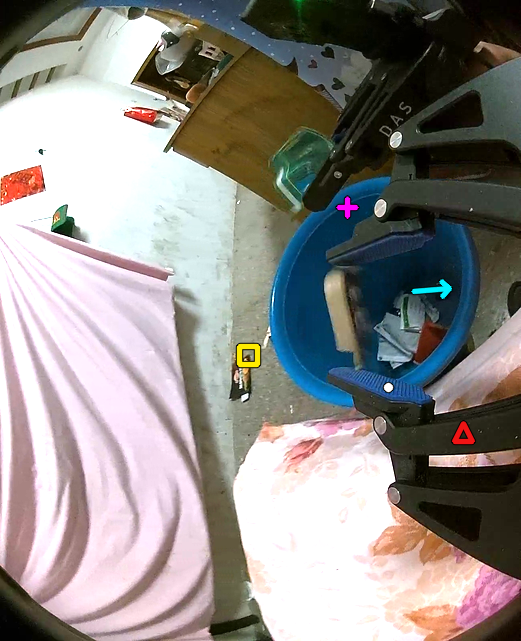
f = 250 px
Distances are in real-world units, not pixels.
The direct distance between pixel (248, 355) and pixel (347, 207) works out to 0.927 m.
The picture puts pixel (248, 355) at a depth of 1.140 m.
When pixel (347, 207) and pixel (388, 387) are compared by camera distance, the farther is pixel (347, 207).
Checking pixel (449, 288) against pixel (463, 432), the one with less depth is pixel (463, 432).
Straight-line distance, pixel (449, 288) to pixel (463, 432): 0.430 m.
